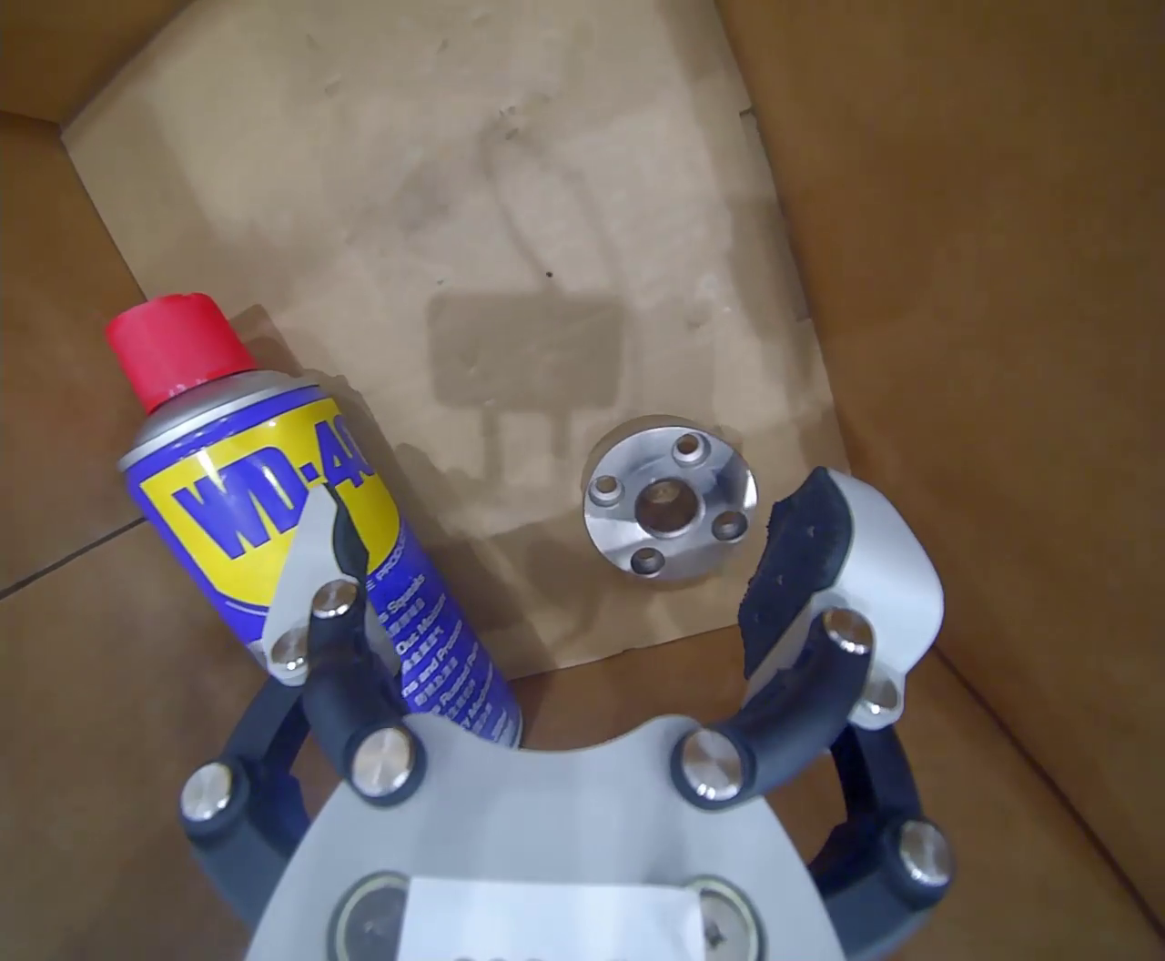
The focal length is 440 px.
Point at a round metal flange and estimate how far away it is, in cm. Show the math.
Position in the image: (671, 507)
Edges: (609, 561), (727, 443)
Size in pixels = sqrt((727 - 609)**2 + (561 - 443)**2) = 167 px
Physical size ~ 5.6 cm
Depth = focal length * physical size / size in pixels = 440 * 5.6 / 167 = 14.8 cm
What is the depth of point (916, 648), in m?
0.07
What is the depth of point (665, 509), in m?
0.15
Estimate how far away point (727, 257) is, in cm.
13.6
